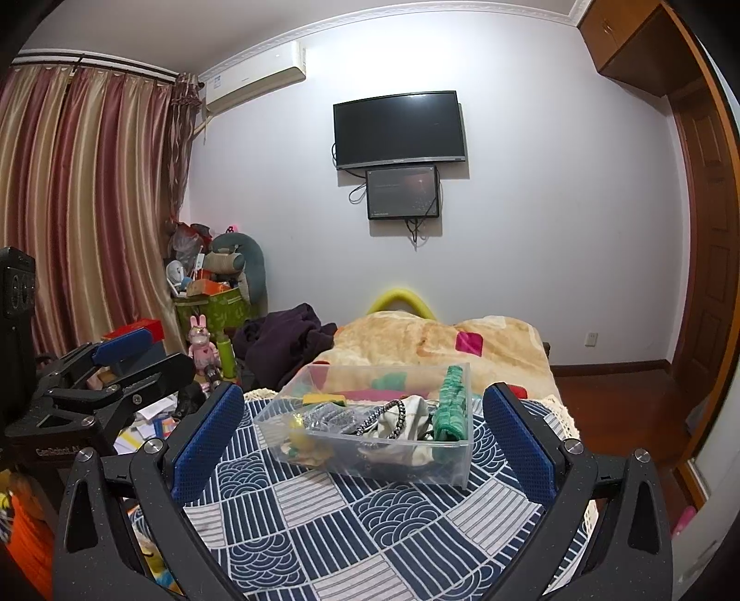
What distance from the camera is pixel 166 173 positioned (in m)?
1.630

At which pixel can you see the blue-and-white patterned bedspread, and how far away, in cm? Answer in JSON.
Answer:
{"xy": [370, 518], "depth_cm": 23.9}

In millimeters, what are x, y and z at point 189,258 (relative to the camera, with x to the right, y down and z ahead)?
(-1236, -352, 1772)

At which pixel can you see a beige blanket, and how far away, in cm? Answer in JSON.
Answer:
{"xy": [440, 338], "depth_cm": 84.4}

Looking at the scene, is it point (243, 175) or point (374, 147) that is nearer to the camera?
point (374, 147)

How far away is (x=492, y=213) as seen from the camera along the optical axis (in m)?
1.404

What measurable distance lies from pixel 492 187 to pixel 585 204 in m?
0.606

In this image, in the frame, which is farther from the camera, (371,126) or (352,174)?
(352,174)

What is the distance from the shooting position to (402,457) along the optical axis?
264mm

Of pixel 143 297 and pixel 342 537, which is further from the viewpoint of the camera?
pixel 143 297

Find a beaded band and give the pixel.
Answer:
(401, 420)

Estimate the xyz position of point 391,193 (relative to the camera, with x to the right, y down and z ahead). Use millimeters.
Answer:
(161, -620, 1466)

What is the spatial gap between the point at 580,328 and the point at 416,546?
5.852 feet

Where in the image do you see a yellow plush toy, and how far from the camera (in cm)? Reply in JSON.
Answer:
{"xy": [299, 428], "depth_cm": 31.5}

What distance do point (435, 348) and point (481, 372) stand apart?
0.166m

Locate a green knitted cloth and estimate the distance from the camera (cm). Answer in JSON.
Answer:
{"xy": [449, 402], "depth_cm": 29.6}

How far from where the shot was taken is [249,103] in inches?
63.02

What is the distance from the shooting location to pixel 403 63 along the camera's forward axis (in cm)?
126.4

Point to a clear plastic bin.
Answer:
(456, 446)

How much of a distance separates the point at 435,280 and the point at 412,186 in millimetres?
549

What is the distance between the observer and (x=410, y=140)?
1357 mm

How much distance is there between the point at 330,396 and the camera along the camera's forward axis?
419 mm

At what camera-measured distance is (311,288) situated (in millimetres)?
1844
